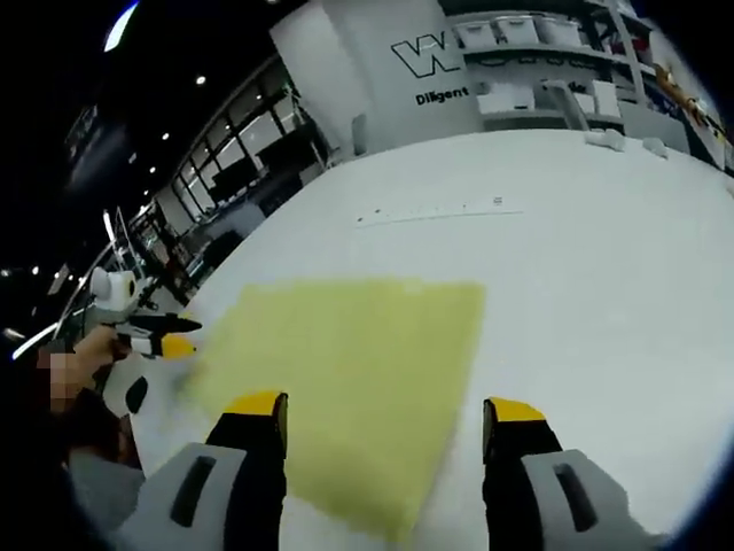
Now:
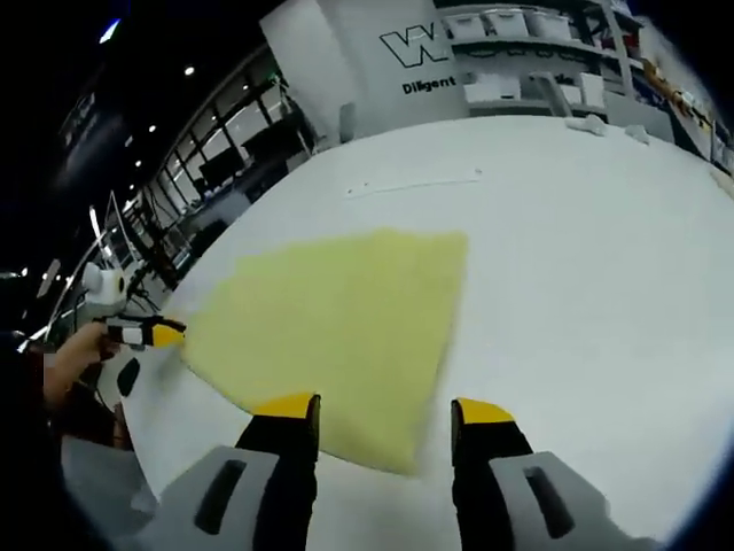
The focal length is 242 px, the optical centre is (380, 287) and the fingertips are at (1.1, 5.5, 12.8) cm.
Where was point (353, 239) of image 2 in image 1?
[362, 282]
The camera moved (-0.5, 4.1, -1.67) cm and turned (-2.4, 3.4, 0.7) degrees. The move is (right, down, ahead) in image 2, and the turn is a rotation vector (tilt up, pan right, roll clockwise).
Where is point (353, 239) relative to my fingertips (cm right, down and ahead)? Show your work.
Match in image 1: (362, 282)
Lens distortion: small
With the camera's turn undone = (362, 282) rotated by (2.4, -3.4, -0.7) degrees = (347, 272)
Parallax in y = 272 − 239 = 33 px
Pixels from centre = 272 − 287 = -15 px
Depth = (focal length × move down − pixels from centre × move ahead) / parallax = (242 × 4.1 − (-15) × (-1.67)) / 33 = (992.2 − 25.05) / 33 = 967.15 / 33 = 29.3 cm
Right of the camera ≈ -3.3 cm
Down from the camera ≈ -6.0 cm
From the fingertips = (right, down, depth) − fingertips = (-3.3, -6.0, 29.3) − (1.1, 5.5, 12.8) = (-4.4, -11.5, 16.5) cm
If I closed now, would that point be between the fingertips? no
